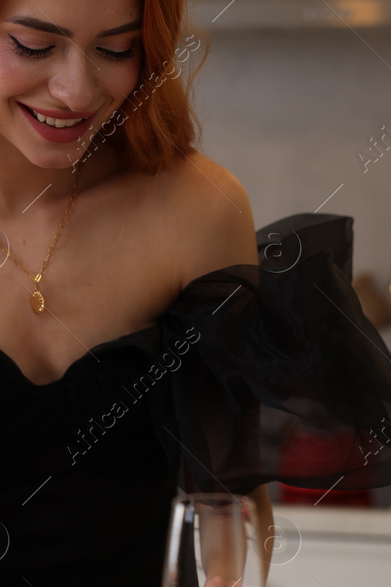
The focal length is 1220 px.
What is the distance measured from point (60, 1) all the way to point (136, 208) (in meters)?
0.29

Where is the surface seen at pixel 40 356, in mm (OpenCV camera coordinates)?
(-175, 71, 1366)

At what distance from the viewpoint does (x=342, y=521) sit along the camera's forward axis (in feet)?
7.50

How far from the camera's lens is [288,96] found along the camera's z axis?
2.88m

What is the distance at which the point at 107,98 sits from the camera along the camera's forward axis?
127cm

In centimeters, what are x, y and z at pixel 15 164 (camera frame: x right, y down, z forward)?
(-21, -15, 143)

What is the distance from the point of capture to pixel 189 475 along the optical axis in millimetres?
1268

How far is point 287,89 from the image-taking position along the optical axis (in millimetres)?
2880

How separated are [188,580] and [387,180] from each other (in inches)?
90.6

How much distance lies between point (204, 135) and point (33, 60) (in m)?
1.68

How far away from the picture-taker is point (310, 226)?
4.56 ft

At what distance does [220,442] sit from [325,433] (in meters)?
0.12

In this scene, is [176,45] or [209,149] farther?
[209,149]

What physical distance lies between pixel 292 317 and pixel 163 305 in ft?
0.72

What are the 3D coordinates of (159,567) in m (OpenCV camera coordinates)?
(-0.04, 0.32, 1.40)

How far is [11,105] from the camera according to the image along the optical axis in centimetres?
126

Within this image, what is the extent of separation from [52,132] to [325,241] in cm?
33

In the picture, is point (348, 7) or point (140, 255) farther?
point (348, 7)

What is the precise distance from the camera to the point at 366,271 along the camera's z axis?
285 cm

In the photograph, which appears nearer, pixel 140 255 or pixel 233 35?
pixel 140 255

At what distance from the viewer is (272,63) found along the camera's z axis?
288cm
